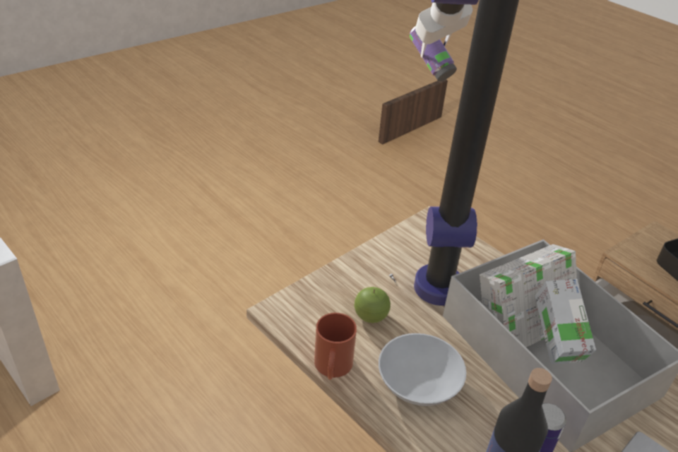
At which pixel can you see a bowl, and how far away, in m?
(421, 369), 1.349 m

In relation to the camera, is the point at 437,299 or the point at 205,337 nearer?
the point at 437,299

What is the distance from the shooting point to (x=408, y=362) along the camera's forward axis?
135.6cm

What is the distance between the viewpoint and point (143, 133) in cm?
357.8

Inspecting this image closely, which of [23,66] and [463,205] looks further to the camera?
[23,66]

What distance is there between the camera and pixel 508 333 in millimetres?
1281

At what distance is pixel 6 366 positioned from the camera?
233.4cm

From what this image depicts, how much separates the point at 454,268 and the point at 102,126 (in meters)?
2.697

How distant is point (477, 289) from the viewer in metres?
1.474

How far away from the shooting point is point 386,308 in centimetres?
140.9

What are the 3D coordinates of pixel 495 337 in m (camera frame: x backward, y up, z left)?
(-1.323, -0.219, -0.307)

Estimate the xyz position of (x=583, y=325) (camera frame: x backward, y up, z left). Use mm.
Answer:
(-1252, -184, -454)

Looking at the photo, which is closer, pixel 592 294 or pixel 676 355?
pixel 676 355

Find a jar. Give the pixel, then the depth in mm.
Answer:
[435,57], 1656 mm

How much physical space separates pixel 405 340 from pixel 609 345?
0.440m

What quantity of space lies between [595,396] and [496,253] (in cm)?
43.3

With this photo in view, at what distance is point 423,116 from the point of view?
12.301 feet

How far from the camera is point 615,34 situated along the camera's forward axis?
4995 millimetres

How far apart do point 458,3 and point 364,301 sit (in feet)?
2.137
